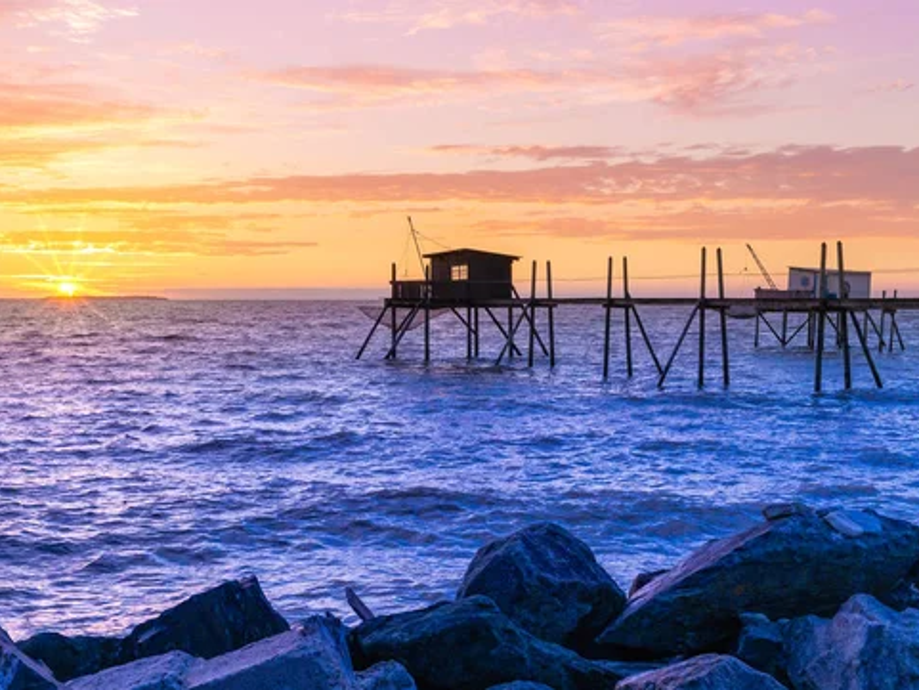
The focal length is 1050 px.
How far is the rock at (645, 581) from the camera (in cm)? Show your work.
Opposite edges: (628, 596), (667, 569)
Physical size ≈ 42.6 cm
Apparent size = √((667 - 628)² + (596 - 569)²) = 47 px
Depth = focal length × physical size / apparent size = 1050 × 42.6 / 47 = 951.7 cm
